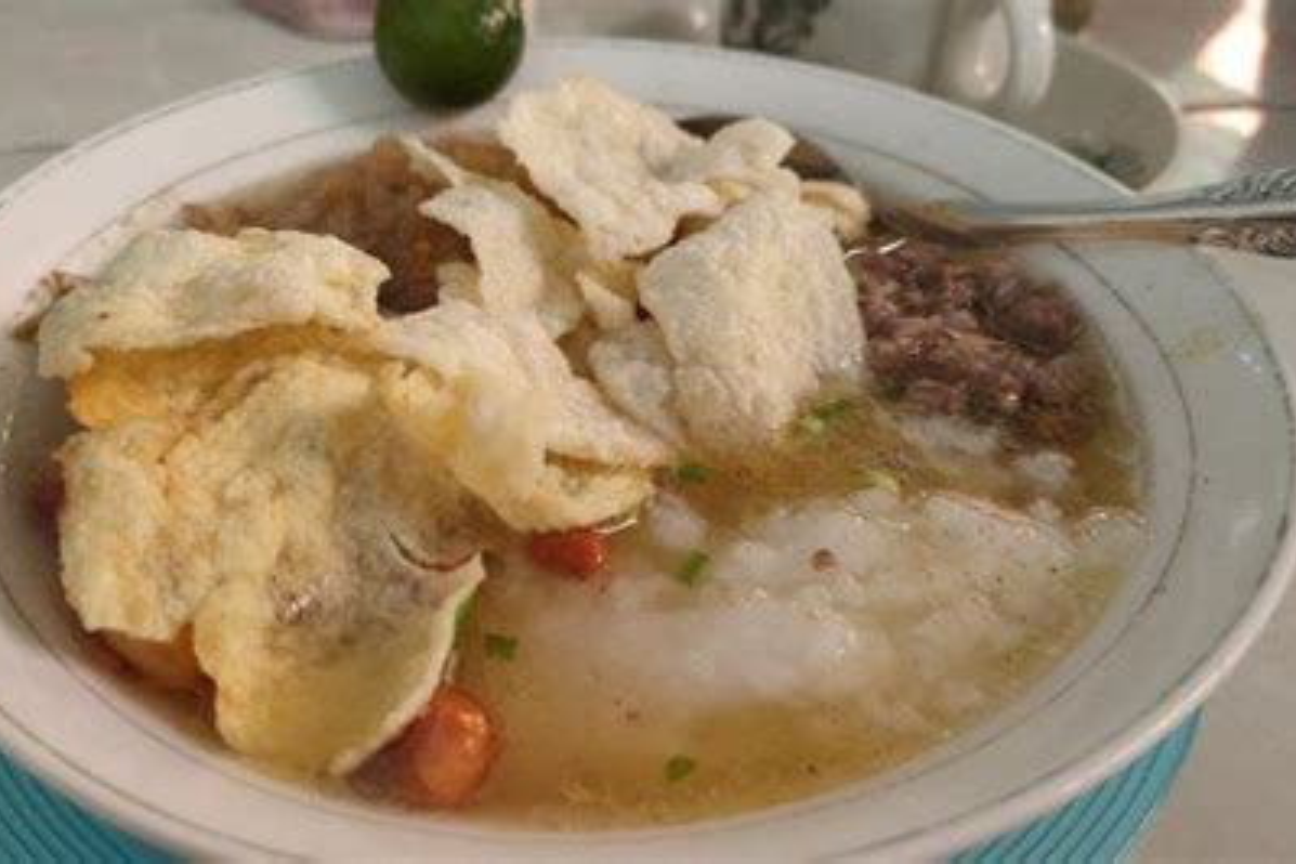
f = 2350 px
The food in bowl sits 357 mm from the camera.
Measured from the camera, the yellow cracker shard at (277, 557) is 331 mm away.
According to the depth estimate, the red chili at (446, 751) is 312 mm from the camera.
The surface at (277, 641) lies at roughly 323 mm from the camera.
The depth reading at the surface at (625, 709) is 334 mm.
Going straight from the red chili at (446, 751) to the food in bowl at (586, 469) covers 62 mm.
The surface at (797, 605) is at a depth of 346 mm.
